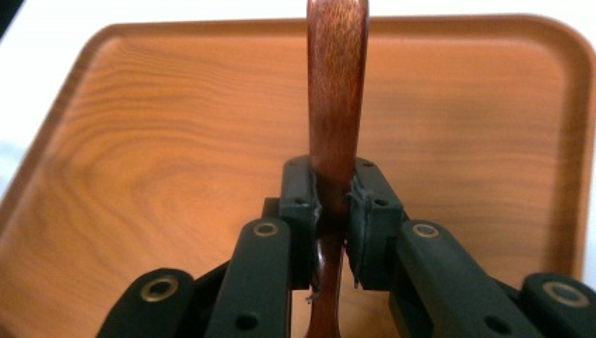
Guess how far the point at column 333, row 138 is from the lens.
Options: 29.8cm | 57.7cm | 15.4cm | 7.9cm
7.9cm
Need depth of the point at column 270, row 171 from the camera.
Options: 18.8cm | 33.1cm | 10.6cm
18.8cm
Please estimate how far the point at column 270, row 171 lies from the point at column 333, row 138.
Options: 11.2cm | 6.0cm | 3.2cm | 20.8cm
11.2cm
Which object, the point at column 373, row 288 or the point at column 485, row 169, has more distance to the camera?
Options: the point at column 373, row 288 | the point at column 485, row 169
the point at column 485, row 169
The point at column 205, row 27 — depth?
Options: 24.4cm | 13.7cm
24.4cm
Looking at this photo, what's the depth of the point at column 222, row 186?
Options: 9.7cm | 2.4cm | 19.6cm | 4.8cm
19.6cm
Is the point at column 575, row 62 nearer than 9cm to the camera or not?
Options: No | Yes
No
